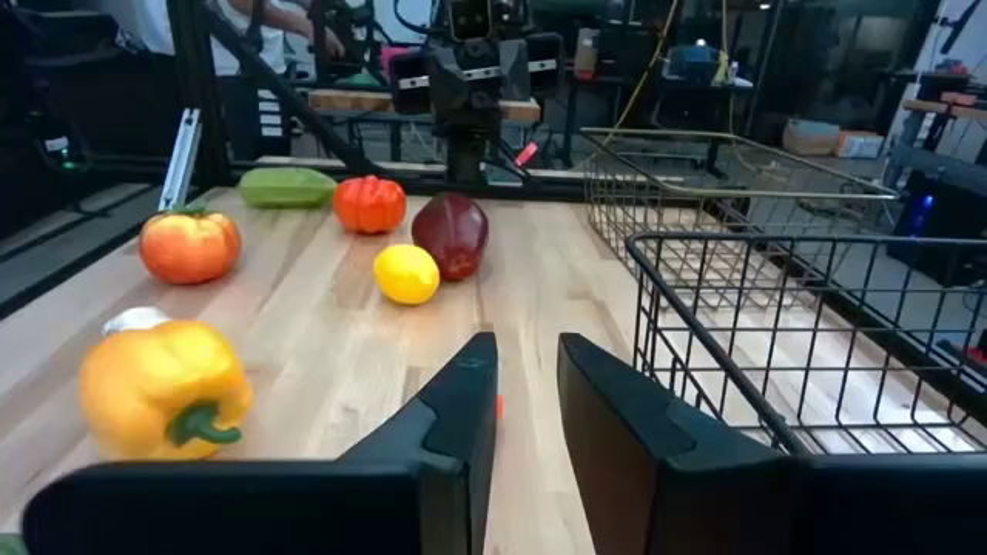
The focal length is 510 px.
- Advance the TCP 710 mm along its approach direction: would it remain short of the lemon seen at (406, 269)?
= no
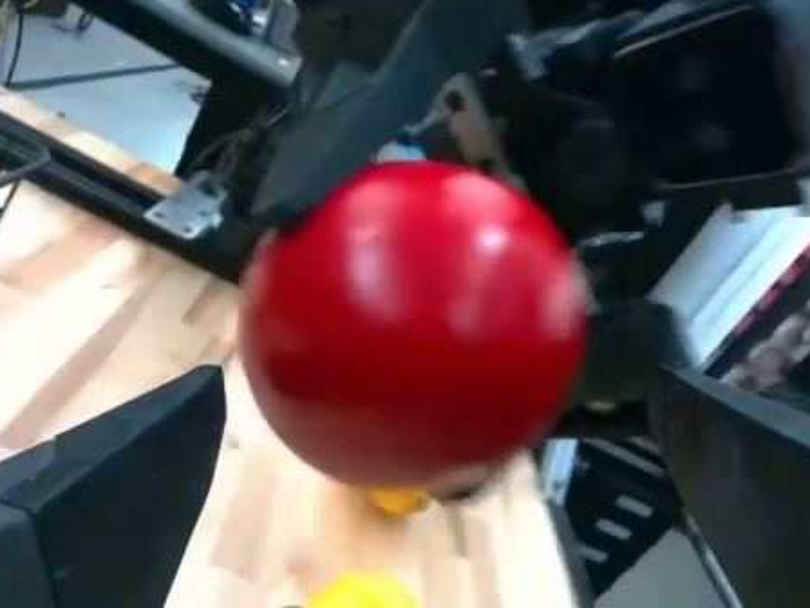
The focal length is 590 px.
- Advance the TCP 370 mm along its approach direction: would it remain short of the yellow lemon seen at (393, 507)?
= no
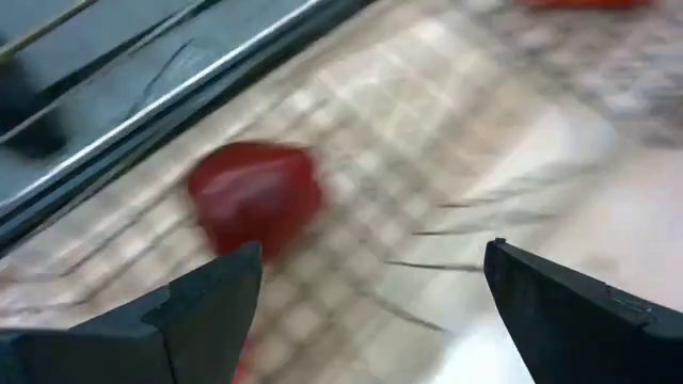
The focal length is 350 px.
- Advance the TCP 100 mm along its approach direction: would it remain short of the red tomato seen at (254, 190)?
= no
